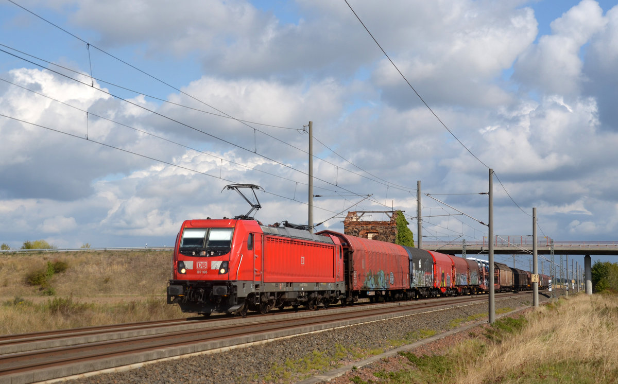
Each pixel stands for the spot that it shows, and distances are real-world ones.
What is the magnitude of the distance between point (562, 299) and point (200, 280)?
46.6m

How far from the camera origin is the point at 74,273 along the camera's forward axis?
214ft

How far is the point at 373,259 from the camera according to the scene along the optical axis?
36094 millimetres

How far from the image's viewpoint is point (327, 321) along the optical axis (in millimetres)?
21312

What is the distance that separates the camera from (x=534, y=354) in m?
17.6

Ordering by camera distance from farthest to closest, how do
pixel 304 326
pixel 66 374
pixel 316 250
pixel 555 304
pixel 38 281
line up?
pixel 38 281 → pixel 555 304 → pixel 316 250 → pixel 304 326 → pixel 66 374

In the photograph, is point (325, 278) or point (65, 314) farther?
point (325, 278)

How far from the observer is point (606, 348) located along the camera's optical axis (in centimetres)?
1855

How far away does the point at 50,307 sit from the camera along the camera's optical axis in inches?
968

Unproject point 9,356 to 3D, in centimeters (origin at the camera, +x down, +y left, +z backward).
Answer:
(347, 629, -1230)

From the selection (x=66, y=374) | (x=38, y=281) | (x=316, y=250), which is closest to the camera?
(x=66, y=374)

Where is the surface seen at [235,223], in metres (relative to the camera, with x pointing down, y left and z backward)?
(1.19, 2.82, -22.38)

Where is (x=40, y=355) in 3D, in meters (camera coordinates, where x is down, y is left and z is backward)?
(3.48, 5.68, -12.41)

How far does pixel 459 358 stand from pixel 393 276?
920 inches

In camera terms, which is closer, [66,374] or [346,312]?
[66,374]

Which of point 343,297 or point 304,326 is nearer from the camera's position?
point 304,326

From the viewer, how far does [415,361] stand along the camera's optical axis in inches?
592

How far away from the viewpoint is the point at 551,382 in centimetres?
1430

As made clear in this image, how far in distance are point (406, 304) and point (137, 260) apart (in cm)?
4366

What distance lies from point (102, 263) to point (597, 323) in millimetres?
57377

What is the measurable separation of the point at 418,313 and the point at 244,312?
937 centimetres

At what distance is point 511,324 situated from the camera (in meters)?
28.1

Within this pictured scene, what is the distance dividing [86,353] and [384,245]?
1142 inches
